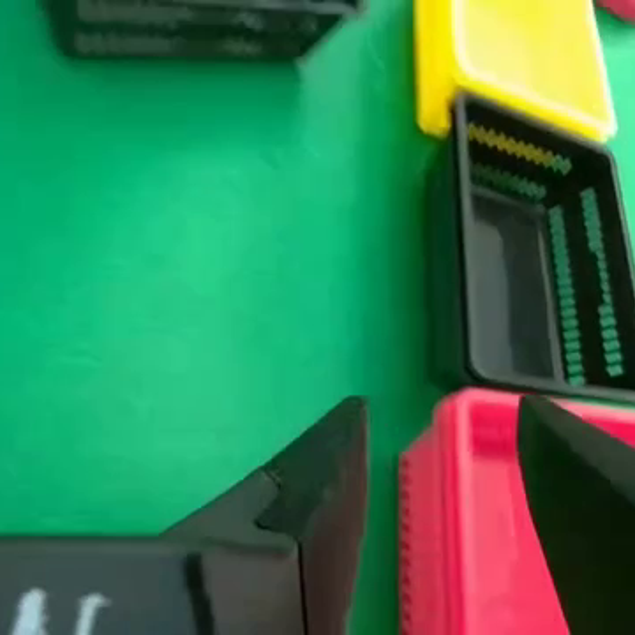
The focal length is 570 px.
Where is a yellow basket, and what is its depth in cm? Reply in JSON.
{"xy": [503, 50], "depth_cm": 39.5}
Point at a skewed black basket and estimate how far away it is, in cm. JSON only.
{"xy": [538, 332], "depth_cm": 32.6}
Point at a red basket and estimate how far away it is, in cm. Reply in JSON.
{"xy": [464, 575], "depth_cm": 18.9}
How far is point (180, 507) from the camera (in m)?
0.217
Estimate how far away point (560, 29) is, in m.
0.378
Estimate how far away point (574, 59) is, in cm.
36.1
